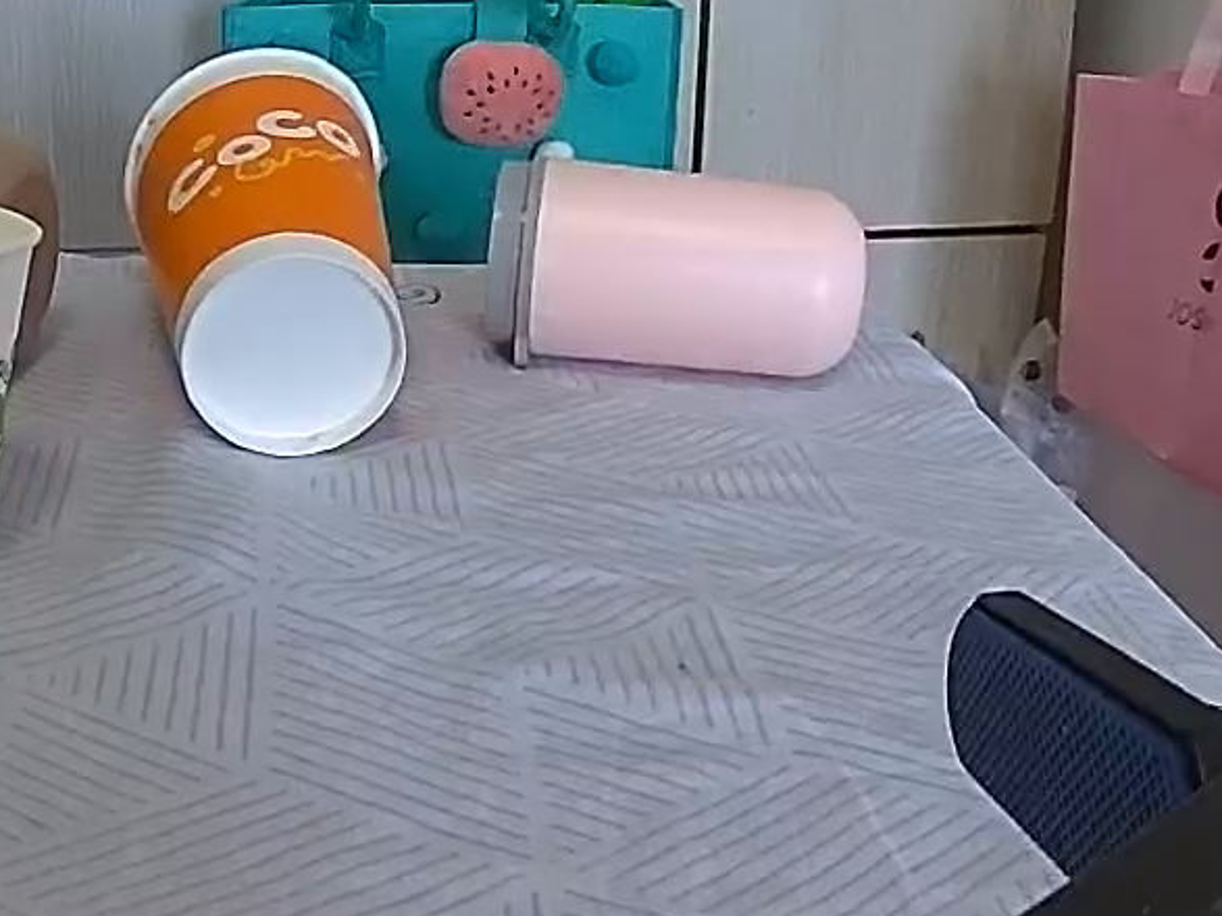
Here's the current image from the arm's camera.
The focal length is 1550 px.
(1) Shifting the pink cup seen at x=690, y=271 which way, left or right in the camera view, would widen the horizontal gap between it and the orange cup seen at x=273, y=250?
A: left
B: right
Solution: B
(2) To put a marker next to the orange cup seen at x=273, y=250 on the side farthest from the pink cup seen at x=690, y=271, should it go on the right or left of the orange cup seen at x=273, y=250 in the photo?
A: left
B: right
Solution: A
